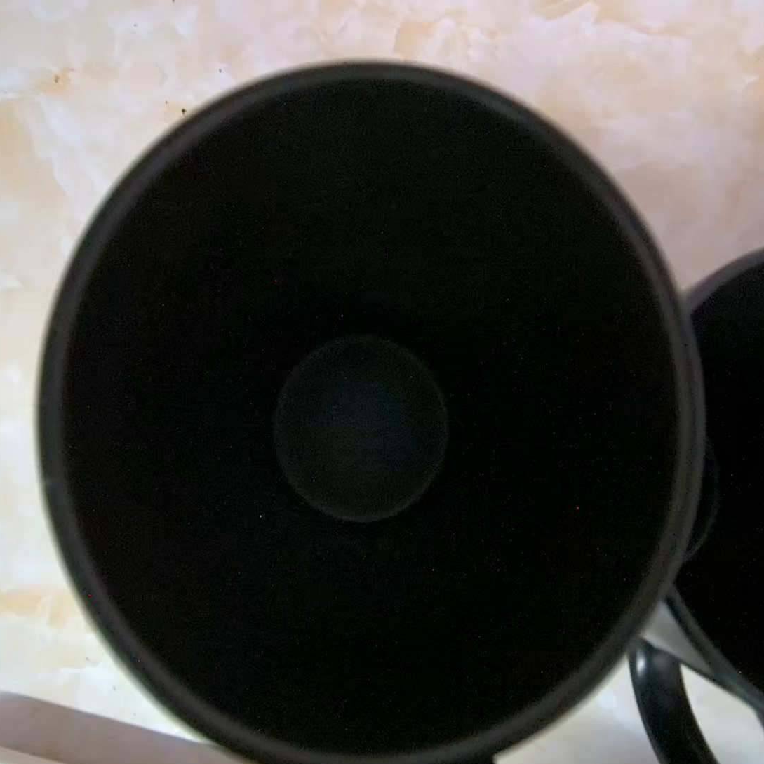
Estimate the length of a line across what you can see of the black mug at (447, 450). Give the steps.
True size ≈ 8.5 cm
Edge pixels: (41, 452), (701, 450)
Apparent size = √((701 - 41)² + (452 - 450)²) = 660 px
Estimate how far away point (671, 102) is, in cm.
19.3
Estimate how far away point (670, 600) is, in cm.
7.6
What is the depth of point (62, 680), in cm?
16.8
